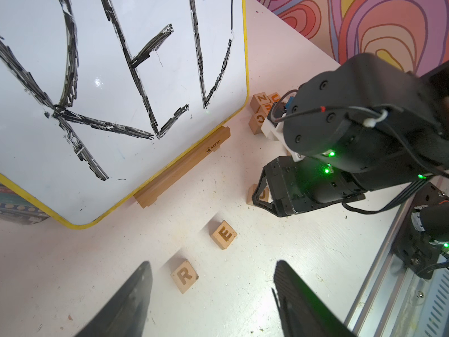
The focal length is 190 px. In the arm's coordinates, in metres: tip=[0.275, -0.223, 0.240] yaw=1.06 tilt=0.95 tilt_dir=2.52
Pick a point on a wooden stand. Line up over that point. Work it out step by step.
Wooden stand: pixel (182, 166)
Where the gripper would land: (192, 269)
Offset right in the image ≈ -0.023 m
Offset up in the image ≈ 0.137 m
Image right, in the arm's axes = (cos(yaw), sin(yaw)) = (cos(1.06), sin(1.06)) = (0.489, 0.872)
Image up, in the arm's axes = (-sin(yaw), cos(yaw)) = (-0.872, 0.489)
Move = offset right · image right + offset up · image up = -0.023 · (0.489, 0.872) + 0.137 · (-0.872, 0.489) = (-0.131, 0.047) m
Goal = tip + move = (0.275, -0.223) + (-0.131, 0.047) = (0.144, -0.176) m
Length of the move = √((-0.131)² + 0.047²) = 0.139 m
Lined up before moving (within 0.02 m)? 0.139 ≥ 0.02, so no
